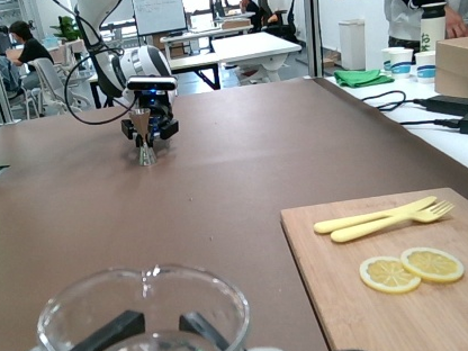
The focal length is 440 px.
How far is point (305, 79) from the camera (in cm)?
156.2
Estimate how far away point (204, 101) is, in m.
1.461
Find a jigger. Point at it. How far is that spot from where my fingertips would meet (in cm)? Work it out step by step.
Where the fingertips would meet: at (166, 325), depth ≈ 16.4 cm
Jigger: at (138, 115), depth ≈ 89.0 cm
Forward = object depth - fingertip depth = 89.0 - 16.4 = 72.6 cm
Right of the fingertips ≈ -10.5 cm
Down from the fingertips ≈ -16.5 cm
Straight-line distance = √(forward² + right² + down²) = √(72.6² + (-10.5)² + (-16.5)²) = 75.2 cm
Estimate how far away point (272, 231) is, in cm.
59.4
